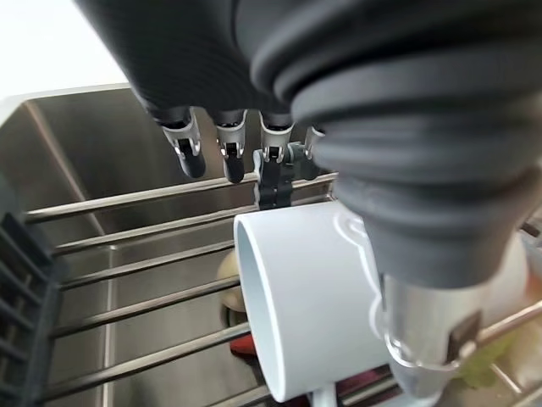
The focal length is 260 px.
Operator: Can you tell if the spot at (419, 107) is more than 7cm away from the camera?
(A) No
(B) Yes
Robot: A
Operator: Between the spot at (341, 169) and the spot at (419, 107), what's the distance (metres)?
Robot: 0.020m
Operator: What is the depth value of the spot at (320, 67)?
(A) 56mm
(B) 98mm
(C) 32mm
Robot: A
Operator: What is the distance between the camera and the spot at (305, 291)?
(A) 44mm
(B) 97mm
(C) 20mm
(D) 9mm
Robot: B
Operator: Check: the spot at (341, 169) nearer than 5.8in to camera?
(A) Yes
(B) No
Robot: A
